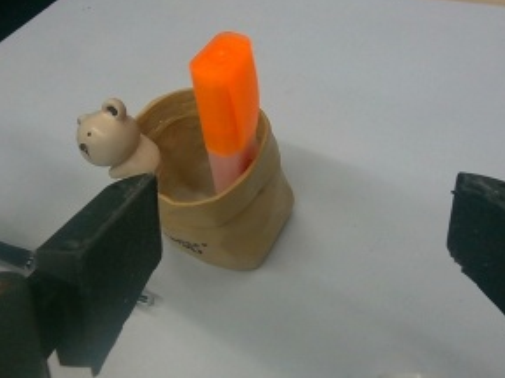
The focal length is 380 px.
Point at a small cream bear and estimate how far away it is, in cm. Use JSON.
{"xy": [116, 147], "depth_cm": 16.0}
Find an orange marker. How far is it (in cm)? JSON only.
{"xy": [221, 65], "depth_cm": 12.1}
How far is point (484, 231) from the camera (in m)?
0.083
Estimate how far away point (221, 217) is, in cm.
16.5
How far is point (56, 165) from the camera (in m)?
0.301
